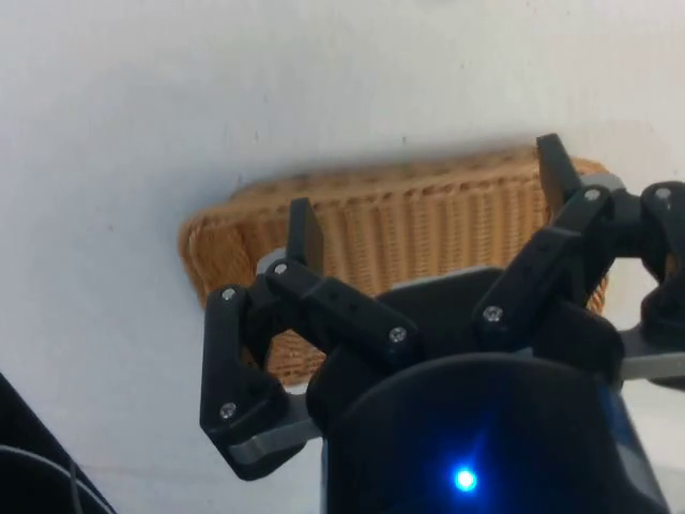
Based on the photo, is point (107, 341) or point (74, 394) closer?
point (107, 341)

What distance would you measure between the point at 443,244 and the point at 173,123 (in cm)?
22.3

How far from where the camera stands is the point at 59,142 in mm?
472

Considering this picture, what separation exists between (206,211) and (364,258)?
144 millimetres

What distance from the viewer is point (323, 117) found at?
45.7 cm

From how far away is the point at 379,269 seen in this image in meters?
0.531

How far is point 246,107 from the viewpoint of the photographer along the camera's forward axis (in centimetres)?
45.3

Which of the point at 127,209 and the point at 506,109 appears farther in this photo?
the point at 127,209

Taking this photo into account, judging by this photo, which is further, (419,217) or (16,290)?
(16,290)

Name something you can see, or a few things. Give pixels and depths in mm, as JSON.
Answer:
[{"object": "woven wicker basket", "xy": [408, 226], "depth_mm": 505}]

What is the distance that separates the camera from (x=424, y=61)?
0.431m

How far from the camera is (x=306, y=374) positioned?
21.90 inches

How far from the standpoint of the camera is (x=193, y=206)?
50.7cm

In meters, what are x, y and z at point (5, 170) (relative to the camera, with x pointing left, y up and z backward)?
(0.251, 0.073, -0.487)

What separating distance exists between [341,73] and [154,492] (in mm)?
561

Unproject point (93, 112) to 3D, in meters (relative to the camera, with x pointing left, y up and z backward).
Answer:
(0.175, 0.108, -0.457)

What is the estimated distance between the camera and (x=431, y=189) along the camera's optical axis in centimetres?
42.1

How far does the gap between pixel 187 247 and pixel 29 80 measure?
15.3cm
